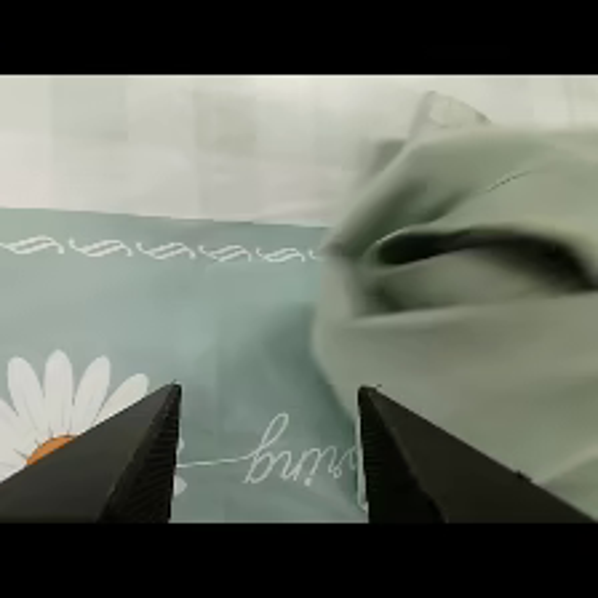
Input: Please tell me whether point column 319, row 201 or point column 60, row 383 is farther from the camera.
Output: point column 319, row 201
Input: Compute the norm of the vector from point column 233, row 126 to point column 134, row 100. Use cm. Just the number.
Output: 5.9
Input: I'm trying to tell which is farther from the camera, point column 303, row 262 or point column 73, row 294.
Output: point column 303, row 262
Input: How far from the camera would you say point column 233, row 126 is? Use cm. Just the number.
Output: 37.8
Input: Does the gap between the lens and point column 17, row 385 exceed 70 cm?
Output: no
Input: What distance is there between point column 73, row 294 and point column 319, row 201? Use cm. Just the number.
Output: 15.9
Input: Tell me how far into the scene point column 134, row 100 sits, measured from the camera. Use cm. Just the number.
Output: 35.3
